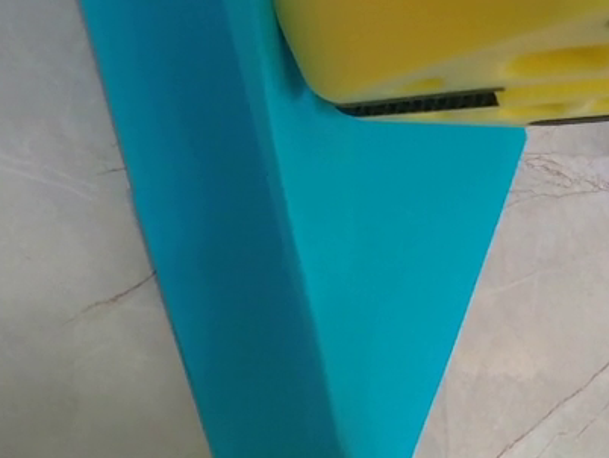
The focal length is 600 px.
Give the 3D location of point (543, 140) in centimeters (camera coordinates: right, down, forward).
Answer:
(6.0, -2.2, 14.8)

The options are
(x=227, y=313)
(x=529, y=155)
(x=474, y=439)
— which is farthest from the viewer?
(x=529, y=155)

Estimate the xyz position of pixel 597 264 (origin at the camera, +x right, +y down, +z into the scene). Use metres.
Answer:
(0.076, 0.009, 0.149)

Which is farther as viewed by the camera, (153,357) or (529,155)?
(529,155)

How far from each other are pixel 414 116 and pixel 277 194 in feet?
0.081

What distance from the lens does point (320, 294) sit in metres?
0.098

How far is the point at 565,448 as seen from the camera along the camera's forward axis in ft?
0.430

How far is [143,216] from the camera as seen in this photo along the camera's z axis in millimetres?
95

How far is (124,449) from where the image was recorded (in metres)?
0.088

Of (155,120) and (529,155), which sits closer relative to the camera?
(155,120)

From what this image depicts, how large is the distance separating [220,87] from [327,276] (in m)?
0.034

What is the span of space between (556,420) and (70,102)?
11.9 centimetres

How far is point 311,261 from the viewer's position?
97 millimetres

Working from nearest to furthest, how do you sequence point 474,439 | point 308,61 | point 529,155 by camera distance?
point 308,61 → point 474,439 → point 529,155

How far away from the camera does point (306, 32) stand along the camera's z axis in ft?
0.223

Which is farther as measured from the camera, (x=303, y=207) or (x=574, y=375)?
(x=574, y=375)

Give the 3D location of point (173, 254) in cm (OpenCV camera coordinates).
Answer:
(-2.0, 0.4, 9.2)

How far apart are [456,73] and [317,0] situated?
17mm

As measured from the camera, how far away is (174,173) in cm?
9.3

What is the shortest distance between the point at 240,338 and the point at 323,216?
0.081 ft

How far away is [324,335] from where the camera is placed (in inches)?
3.82

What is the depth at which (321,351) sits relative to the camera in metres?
0.095
